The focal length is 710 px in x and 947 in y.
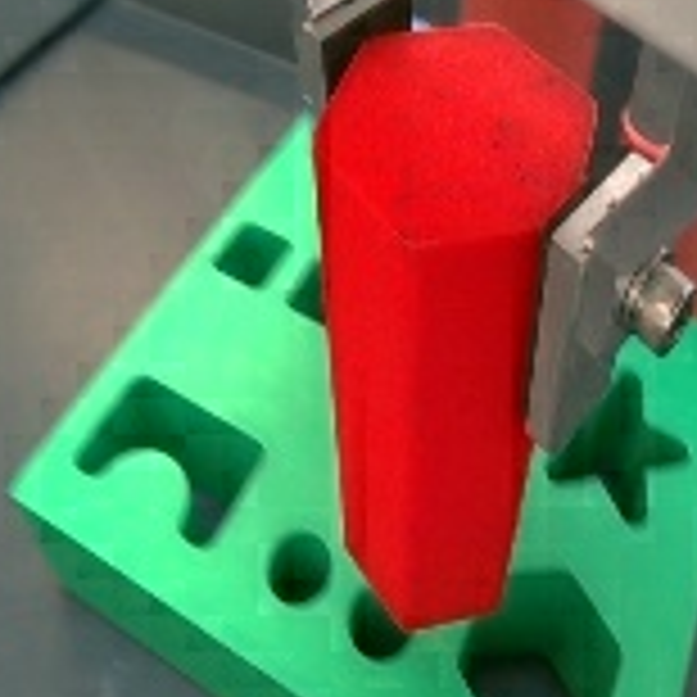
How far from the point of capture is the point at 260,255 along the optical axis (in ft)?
1.103

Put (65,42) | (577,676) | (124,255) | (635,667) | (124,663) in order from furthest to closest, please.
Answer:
(65,42) > (124,255) > (124,663) > (577,676) > (635,667)

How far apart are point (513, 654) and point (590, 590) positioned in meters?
0.051

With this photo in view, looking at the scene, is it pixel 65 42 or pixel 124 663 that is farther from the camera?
pixel 65 42

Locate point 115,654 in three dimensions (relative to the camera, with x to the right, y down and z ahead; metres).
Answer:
(-0.091, 0.090, 0.280)

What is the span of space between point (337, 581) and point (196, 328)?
0.108 meters

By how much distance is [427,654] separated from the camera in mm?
219

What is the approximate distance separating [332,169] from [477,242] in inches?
1.07

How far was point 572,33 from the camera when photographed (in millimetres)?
259

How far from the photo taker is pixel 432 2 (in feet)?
1.378

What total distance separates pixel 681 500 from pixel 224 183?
0.289 meters

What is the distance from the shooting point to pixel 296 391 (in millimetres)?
279

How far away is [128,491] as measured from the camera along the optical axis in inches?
10.18

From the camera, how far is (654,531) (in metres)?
0.237

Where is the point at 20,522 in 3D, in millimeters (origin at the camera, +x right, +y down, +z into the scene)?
(-140, 57, 314)

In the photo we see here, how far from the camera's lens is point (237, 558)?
24.2 centimetres

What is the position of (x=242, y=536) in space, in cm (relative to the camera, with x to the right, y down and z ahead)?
(-3.6, 4.9, 24.6)

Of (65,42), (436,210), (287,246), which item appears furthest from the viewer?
(65,42)

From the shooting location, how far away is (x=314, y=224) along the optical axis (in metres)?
0.328

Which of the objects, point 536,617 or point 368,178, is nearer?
point 368,178

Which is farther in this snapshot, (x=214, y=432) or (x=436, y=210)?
(x=214, y=432)

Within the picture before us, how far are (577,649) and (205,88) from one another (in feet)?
1.173

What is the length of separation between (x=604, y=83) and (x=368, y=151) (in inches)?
12.30
